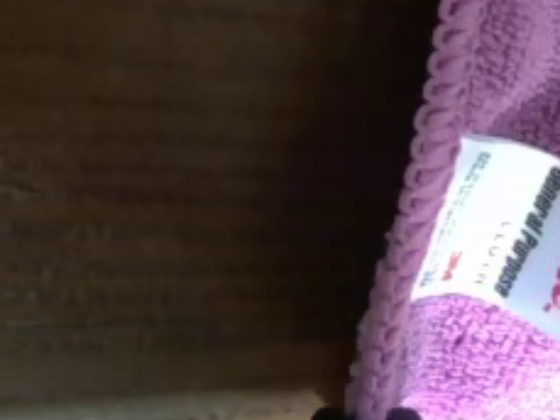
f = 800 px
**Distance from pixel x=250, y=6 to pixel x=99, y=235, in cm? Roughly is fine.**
~3 centimetres

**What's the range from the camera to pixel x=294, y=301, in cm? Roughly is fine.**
~10 centimetres

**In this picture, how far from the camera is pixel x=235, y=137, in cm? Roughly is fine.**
~9 centimetres

